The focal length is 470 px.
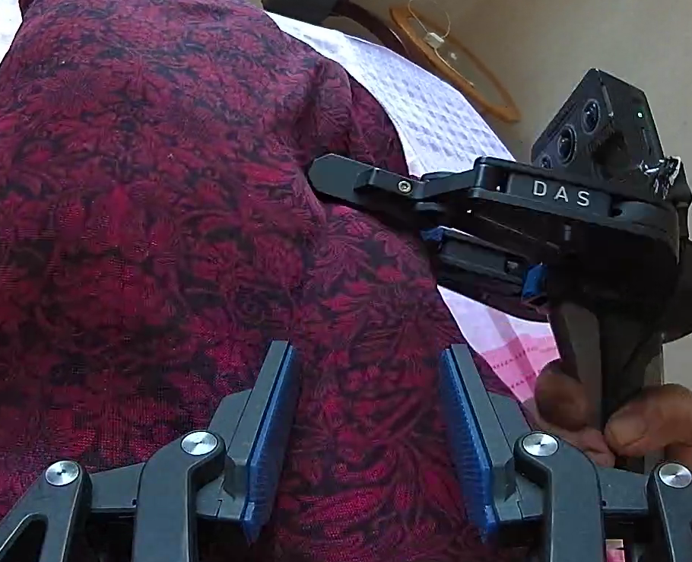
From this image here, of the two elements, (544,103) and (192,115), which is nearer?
(192,115)

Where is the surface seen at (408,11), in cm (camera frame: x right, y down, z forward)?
(19.7, -86.1, 132.5)

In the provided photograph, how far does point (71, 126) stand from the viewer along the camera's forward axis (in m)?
0.122

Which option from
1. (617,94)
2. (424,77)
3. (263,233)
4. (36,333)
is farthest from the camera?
(424,77)

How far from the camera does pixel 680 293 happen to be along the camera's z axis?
5.67 inches

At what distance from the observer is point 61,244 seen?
106 millimetres

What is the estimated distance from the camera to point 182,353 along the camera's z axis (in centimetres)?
11.0

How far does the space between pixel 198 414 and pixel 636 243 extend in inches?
5.71

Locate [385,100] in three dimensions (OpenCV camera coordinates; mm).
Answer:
(44, -206, 508)

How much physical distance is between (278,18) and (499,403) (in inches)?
20.26

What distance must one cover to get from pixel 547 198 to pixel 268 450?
116 mm

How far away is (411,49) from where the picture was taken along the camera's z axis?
1130 millimetres

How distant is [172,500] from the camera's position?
0.216 feet

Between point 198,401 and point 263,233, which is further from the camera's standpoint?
point 263,233

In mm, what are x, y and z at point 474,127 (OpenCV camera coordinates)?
(191, -227, 657)

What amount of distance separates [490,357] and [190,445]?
0.314 meters

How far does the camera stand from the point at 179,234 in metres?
0.121

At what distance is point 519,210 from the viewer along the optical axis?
0.148 metres

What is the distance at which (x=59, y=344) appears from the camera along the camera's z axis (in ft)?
0.323

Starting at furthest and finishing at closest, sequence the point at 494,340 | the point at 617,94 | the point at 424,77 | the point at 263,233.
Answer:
1. the point at 424,77
2. the point at 494,340
3. the point at 617,94
4. the point at 263,233

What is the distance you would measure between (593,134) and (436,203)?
9.9 centimetres

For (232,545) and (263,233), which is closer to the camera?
(232,545)

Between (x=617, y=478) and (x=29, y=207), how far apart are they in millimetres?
150
